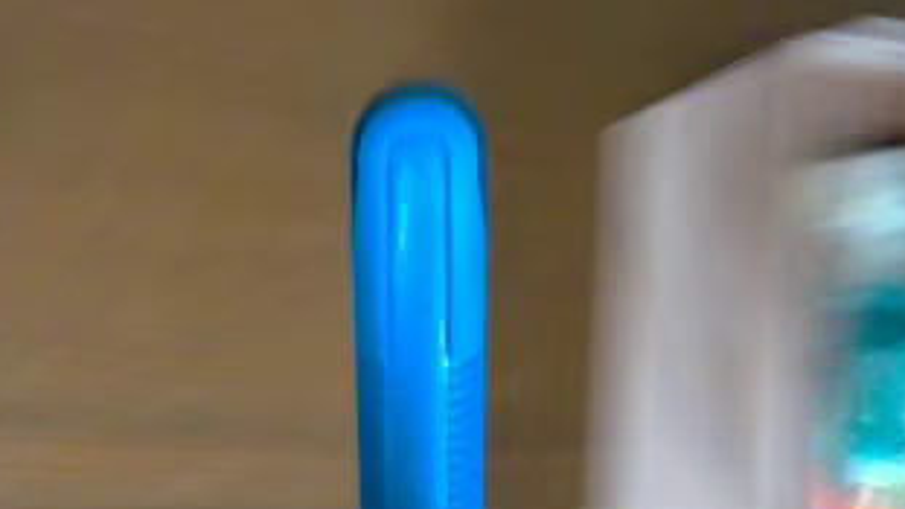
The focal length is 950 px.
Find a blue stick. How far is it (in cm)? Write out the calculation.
Position in the image: (420, 158)
Edges: (362, 447), (484, 447)
Span in the image = 484 − 362 = 122 px
True span ≈ 1.0 cm
Distance from the camera = focal length × true span ÷ span in the image = 950 × 1.0 ÷ 122 = 7.8 cm
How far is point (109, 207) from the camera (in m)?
0.245
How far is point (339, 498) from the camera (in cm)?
25.6
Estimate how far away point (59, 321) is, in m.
0.241
